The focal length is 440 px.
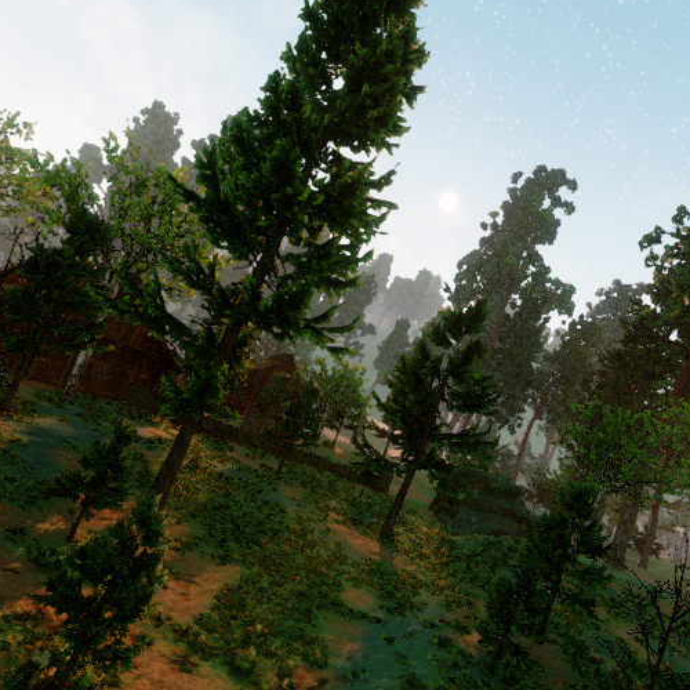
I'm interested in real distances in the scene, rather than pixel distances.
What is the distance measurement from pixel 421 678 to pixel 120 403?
24248 millimetres

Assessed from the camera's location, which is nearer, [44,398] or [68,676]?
[68,676]

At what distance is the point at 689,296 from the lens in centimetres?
3590

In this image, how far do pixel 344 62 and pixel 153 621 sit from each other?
1861 cm

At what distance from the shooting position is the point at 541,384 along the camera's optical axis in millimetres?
64752

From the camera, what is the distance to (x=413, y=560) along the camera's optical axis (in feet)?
72.2

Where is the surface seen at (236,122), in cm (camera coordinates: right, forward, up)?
(-361, 1531, 740)

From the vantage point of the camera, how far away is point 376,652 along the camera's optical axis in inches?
494

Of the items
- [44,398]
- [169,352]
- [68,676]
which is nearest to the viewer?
[68,676]

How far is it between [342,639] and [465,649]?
3932mm

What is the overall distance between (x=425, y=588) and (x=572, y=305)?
62.6 meters

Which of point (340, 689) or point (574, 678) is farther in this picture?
point (574, 678)

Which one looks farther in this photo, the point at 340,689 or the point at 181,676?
the point at 340,689

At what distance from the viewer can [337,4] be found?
52.6ft

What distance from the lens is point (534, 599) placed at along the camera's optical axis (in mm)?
12268

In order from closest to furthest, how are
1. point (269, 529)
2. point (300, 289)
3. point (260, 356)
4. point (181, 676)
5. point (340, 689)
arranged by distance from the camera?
point (181, 676)
point (340, 689)
point (300, 289)
point (269, 529)
point (260, 356)

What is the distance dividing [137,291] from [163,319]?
124 cm

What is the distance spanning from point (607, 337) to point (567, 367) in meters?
16.6

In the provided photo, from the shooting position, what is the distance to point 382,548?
22.3m

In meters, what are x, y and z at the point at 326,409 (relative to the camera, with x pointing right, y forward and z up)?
(-1.89, 45.14, -6.75)

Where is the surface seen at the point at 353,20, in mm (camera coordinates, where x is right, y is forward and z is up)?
(324, 15925, 11138)

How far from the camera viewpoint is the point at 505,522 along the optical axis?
101 feet

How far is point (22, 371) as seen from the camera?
17869mm
